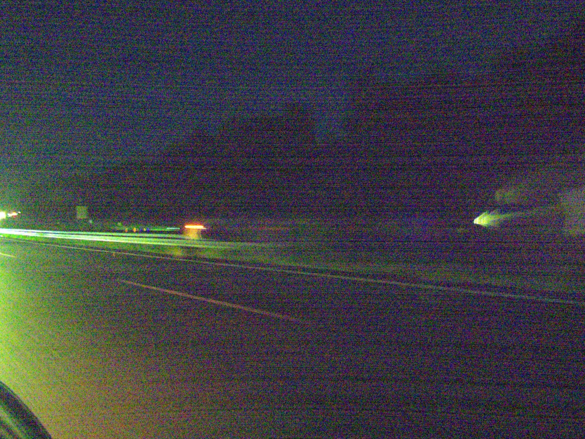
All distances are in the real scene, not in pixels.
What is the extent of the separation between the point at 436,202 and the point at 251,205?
24526 millimetres

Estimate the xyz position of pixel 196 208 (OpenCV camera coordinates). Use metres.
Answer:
(-15.67, -1.70, 60.09)

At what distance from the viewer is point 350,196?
126 feet

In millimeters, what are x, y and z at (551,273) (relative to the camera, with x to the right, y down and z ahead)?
(5570, 1138, 7764)

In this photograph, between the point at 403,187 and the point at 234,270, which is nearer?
the point at 234,270

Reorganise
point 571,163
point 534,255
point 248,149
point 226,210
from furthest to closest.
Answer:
point 226,210, point 248,149, point 571,163, point 534,255

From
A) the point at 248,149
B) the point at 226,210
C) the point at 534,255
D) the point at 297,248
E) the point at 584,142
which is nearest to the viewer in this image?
the point at 534,255

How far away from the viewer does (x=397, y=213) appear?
36.0 m

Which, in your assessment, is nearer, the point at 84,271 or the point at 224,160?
the point at 84,271

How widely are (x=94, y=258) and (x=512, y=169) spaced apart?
30.2 meters

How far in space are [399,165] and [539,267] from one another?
28745 mm

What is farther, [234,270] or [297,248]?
[297,248]

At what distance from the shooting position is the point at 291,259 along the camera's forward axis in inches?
501

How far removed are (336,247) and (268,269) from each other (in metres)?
2.30

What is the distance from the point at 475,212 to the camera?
3054 cm

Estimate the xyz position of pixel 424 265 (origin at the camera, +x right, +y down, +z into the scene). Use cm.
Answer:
(352, 119, 968)

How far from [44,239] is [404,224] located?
108ft

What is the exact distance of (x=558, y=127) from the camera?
27809 millimetres

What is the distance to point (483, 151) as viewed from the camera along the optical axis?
1258 inches

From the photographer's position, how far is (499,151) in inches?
1287

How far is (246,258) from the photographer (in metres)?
14.5

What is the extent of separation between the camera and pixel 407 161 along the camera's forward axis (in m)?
38.9

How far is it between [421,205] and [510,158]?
27.3 ft
